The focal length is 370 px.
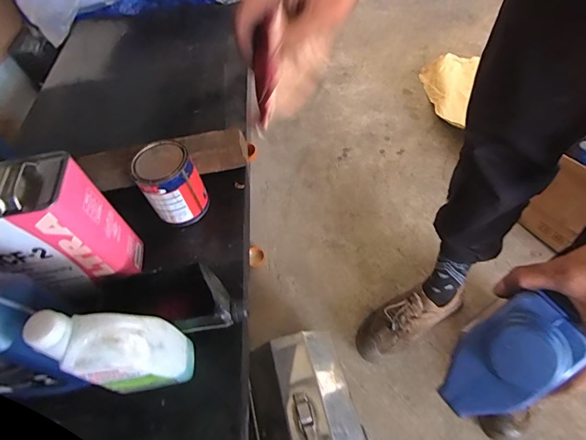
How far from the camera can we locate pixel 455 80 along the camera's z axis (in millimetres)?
1369

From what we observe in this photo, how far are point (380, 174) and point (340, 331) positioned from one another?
1.690 ft

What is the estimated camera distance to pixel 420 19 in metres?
1.63

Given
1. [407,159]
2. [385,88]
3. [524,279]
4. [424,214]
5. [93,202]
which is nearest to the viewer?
[524,279]

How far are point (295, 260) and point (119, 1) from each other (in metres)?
0.99

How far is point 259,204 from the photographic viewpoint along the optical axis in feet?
3.59

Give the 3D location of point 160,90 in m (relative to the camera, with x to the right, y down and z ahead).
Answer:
(-0.386, -0.377, 1.072)

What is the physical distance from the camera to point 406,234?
1041 millimetres

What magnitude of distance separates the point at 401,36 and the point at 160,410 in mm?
1639

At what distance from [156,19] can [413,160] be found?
0.93 metres

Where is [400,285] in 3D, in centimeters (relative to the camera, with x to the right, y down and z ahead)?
(27.6, 16.7, 94.9)

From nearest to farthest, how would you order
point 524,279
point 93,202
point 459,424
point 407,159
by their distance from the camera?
point 524,279
point 93,202
point 459,424
point 407,159

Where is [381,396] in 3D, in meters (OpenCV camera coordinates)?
(0.197, 0.395, 0.827)

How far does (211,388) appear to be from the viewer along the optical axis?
573 mm

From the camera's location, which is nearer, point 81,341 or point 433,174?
point 81,341

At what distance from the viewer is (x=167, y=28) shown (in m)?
1.16

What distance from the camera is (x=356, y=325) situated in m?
0.91

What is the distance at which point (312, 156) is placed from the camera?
1.19m

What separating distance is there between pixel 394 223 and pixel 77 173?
81.5 centimetres

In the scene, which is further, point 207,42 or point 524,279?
point 207,42

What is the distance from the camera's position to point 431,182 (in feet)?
3.63

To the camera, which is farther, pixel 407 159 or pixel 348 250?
pixel 407 159

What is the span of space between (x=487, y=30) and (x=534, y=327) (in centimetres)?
166.2
